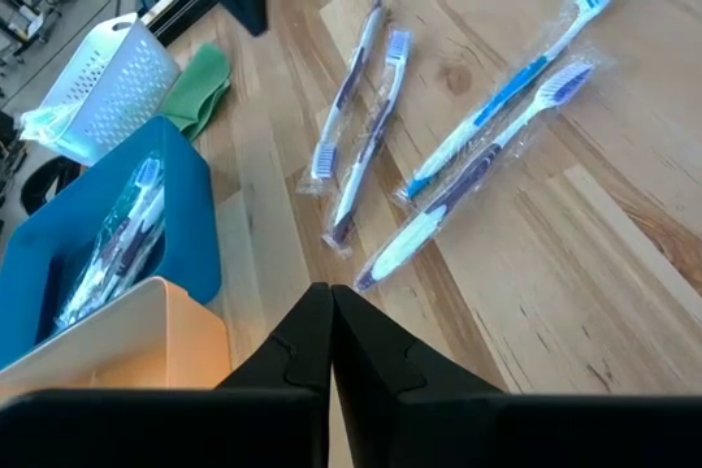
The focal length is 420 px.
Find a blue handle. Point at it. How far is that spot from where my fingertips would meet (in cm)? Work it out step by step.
Where the fingertips would meet: at (330, 311), depth ≈ 11.0 cm
Blue handle: at (529, 72), depth ≈ 26.5 cm
Ahead = object depth - fingertip depth = 26.5 - 11.0 = 15.5 cm
Right of the fingertips ≈ 14.1 cm
Down from the fingertips ≈ -12.4 cm
Total distance = √(ahead² + right² + down²) = √(15.5² + 14.1² + (-12.4)²) = 24.3 cm
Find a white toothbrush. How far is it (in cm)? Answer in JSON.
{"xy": [399, 37], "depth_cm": 33.4}
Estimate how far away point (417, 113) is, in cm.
30.8
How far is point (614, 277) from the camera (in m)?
0.20
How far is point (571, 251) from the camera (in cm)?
21.2
